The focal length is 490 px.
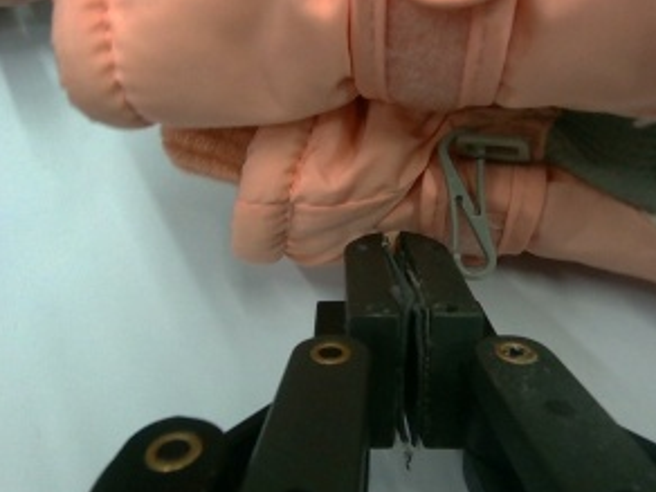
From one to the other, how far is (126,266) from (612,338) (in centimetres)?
12.5

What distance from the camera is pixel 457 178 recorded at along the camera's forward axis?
114 mm

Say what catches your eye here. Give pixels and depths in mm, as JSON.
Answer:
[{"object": "small grey clip", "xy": [470, 203], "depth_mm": 115}]

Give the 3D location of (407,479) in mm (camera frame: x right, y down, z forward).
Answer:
(16, 47, 97)

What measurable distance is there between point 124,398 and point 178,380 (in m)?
0.014

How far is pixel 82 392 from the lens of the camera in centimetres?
12.5

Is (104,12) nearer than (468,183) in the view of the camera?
Yes

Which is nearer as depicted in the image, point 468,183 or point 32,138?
point 468,183

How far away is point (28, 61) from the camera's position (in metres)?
0.197

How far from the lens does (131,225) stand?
0.483 ft

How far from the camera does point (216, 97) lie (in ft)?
0.311

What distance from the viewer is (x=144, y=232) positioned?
145mm

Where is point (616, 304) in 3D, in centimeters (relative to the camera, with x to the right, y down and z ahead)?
(6.6, 1.3, 10.8)

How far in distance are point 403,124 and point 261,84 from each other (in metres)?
0.033

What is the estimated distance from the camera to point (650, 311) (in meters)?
0.105

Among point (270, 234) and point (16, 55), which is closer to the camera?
point (270, 234)

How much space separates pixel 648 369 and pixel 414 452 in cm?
5.4

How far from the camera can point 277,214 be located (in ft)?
0.361
